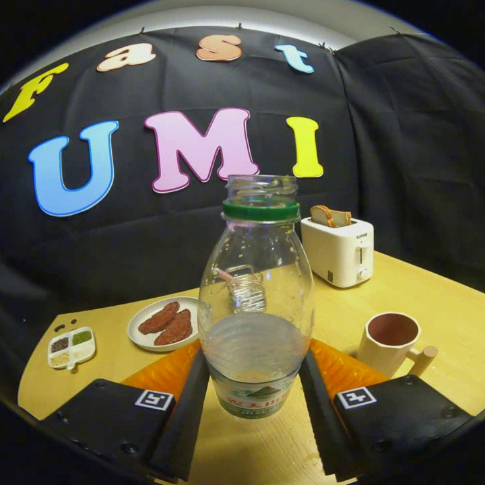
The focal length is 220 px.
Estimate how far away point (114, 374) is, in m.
0.295
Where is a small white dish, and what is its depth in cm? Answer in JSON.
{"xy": [142, 339], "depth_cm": 41.4}
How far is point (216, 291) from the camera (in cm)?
9.4
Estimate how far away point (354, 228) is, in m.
0.493
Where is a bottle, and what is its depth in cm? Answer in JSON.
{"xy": [256, 295], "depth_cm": 9.0}
